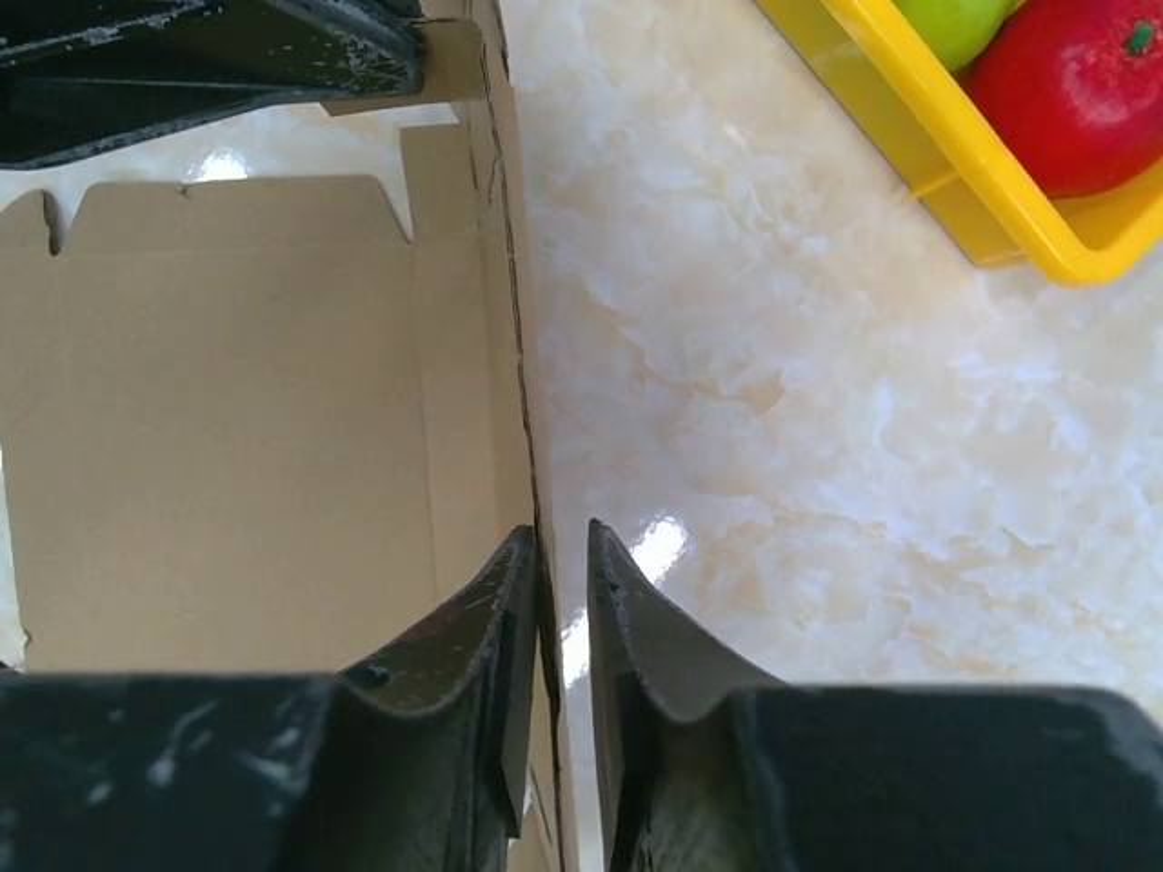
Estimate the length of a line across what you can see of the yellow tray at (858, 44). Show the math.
Real size ≈ 14.8 cm
Opposite edges: (796, 50), (1140, 255)
Size in pixels = √((1140 − 796)² + (255 − 50)²) = 400 px
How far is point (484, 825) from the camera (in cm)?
6.1
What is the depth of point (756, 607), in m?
0.304
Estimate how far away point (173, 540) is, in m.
0.279
